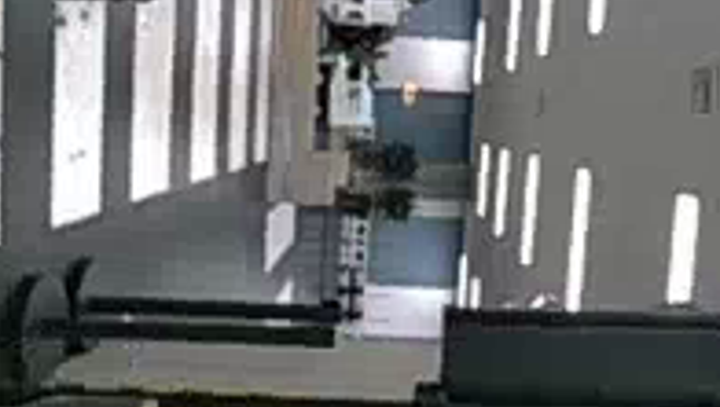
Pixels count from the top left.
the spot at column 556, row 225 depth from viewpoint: 685.6 cm
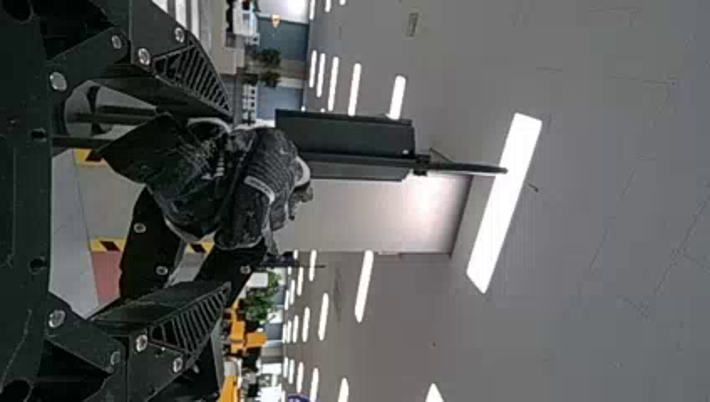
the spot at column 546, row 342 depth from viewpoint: 195.6 cm
